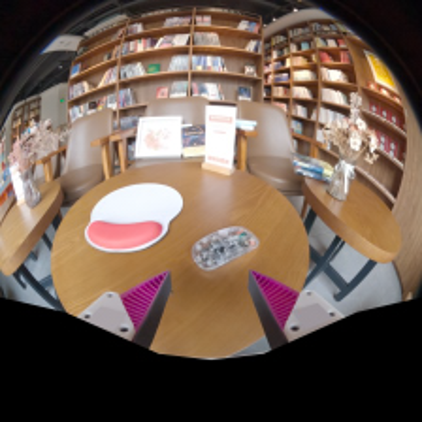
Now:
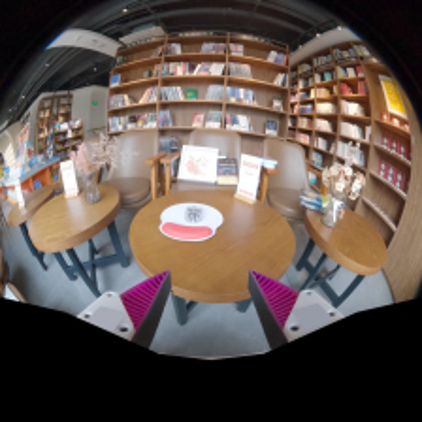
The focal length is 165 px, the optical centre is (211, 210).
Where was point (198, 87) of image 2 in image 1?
[161, 61]
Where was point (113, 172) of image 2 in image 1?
[69, 164]
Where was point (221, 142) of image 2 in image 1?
[185, 109]
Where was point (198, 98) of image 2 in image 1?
[161, 71]
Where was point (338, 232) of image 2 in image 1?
[351, 207]
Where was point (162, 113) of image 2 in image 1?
[123, 93]
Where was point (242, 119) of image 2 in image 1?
[210, 87]
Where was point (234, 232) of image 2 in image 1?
[203, 224]
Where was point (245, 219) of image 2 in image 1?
[221, 198]
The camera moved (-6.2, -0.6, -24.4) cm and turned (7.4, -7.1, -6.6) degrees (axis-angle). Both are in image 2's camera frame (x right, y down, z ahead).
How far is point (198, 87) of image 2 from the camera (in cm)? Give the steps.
Same point in image 1: (161, 61)
Lens distortion: too large to triangulate
Depth by eye ≈ 191.1 cm
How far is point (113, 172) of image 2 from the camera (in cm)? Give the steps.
Same point in image 1: (69, 164)
Lens distortion: too large to triangulate
Depth by eye ≈ 130.1 cm
